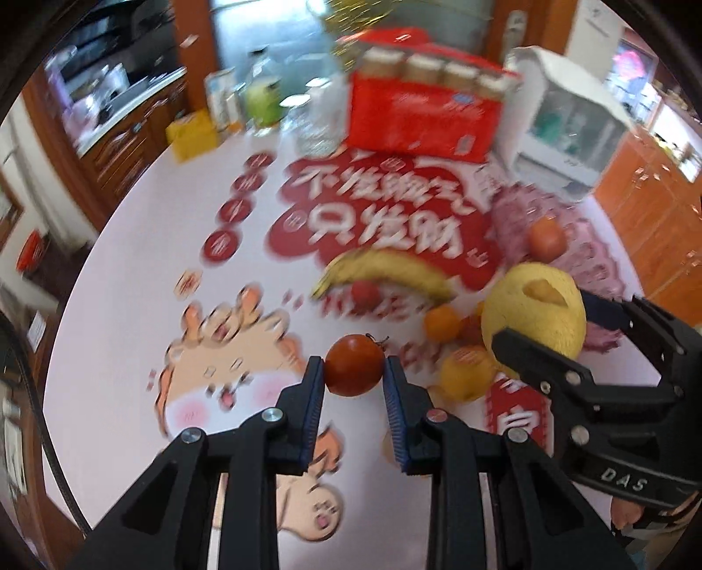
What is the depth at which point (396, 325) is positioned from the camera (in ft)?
0.943

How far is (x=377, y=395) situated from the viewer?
251 millimetres

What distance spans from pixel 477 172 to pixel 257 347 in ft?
1.604

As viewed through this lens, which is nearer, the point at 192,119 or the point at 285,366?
the point at 285,366

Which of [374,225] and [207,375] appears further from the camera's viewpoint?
[374,225]

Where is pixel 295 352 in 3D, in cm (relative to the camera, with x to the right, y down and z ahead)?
(-5.5, 5.6, 26.7)

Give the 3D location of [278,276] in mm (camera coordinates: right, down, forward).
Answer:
(-83, -24, 309)

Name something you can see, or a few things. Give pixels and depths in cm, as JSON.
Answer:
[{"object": "table", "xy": [131, 271], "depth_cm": 30.5}, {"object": "banana", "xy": [386, 271], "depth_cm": 28.5}, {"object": "cherry tomato", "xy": [353, 365], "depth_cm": 11.7}]

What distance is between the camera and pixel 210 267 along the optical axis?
0.313 m

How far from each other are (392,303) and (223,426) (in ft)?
0.734

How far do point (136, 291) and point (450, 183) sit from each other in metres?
0.525

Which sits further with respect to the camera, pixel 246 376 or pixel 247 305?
pixel 247 305

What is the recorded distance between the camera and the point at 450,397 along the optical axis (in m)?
0.228

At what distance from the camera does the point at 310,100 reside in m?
0.441

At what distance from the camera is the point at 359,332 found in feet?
0.924

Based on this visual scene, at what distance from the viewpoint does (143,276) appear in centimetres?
30.2

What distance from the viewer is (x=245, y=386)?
0.809 ft

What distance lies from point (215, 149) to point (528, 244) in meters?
0.604
